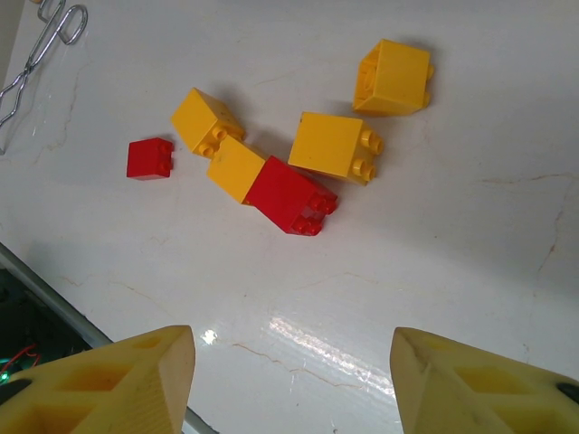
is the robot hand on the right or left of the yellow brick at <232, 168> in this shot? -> Right.
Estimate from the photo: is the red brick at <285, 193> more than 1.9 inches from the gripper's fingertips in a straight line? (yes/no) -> Yes.
